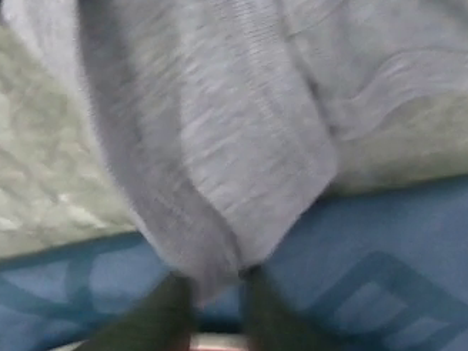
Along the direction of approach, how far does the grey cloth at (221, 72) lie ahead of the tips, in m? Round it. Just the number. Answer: 0.02
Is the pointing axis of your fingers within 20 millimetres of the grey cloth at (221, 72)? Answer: No
